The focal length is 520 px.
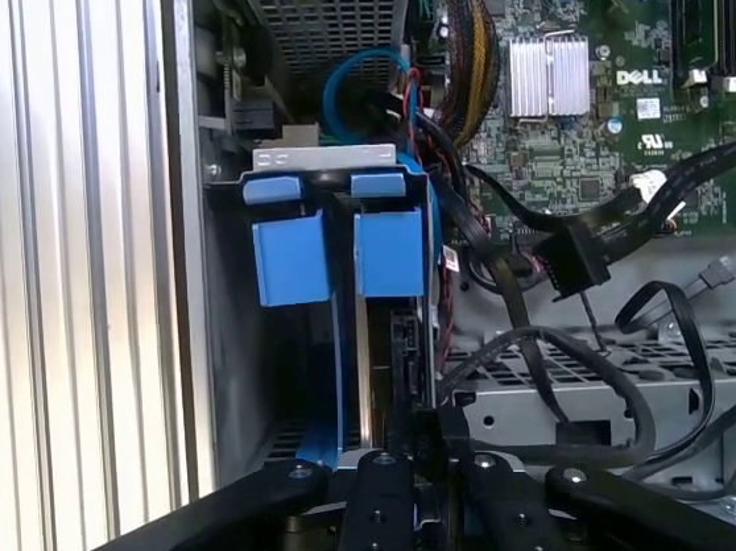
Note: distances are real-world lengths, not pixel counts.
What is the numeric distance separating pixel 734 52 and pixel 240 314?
0.296 metres

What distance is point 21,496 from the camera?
33.1 centimetres

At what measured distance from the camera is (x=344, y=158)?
16.0 cm

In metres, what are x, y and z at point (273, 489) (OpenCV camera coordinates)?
(-0.019, 0.042, 0.103)

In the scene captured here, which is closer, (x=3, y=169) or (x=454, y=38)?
(x=454, y=38)

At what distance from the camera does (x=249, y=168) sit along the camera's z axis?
188 millimetres

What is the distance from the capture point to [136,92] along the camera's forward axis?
0.316m

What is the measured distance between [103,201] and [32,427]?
149mm

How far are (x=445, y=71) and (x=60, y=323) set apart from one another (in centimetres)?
27.3

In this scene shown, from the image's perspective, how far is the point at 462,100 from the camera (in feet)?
0.732

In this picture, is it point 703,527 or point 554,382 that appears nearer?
point 703,527

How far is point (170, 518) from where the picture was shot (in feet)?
0.304

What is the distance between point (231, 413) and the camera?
7.43 inches

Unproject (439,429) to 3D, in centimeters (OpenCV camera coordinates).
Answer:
(2.0, 4.2, 14.4)

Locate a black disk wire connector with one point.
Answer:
(573,261)

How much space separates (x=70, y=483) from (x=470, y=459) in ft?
1.026

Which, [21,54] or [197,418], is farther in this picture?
[21,54]

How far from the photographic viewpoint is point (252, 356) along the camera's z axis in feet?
0.695
